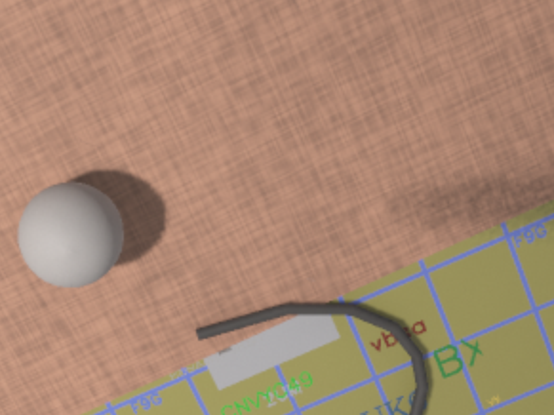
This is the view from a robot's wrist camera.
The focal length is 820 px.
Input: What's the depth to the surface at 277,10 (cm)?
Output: about 33.8 centimeters
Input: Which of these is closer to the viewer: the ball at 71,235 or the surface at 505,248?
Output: the ball at 71,235
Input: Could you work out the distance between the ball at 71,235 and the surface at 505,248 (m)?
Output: about 0.195 meters
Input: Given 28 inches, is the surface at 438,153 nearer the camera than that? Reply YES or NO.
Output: YES
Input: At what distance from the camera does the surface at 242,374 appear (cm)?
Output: about 38.2 centimeters
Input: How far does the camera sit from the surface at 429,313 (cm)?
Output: about 39.0 centimeters
